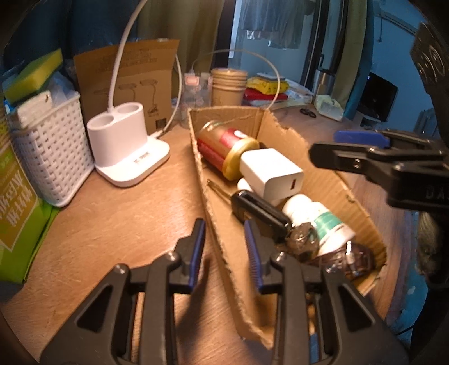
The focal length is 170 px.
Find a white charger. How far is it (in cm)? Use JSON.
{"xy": [272, 175], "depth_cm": 14.7}
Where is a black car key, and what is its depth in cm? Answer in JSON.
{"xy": [247, 204], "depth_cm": 15.2}
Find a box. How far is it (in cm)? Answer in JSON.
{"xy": [253, 311], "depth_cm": 11.0}
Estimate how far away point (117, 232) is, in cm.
14.8
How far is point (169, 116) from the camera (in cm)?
28.9
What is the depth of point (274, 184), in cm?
15.1
